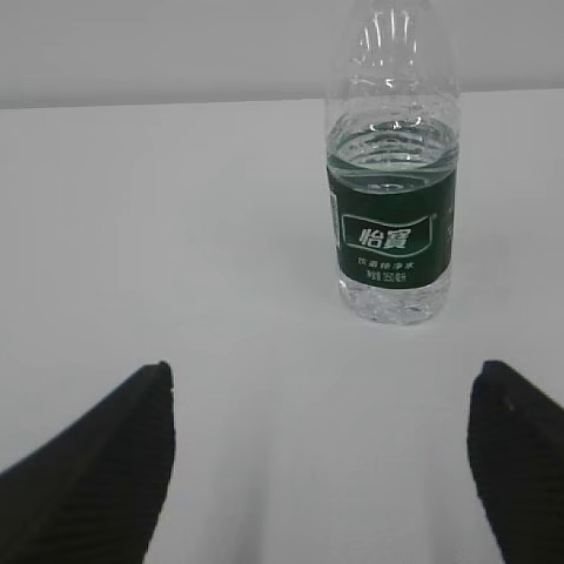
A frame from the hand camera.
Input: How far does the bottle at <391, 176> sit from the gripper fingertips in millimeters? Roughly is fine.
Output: approximately 140 millimeters
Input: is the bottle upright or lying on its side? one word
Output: Upright
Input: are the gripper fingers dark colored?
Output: Yes, both fingers are black.
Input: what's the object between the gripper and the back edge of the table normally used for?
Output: It's used for holding drinking water.
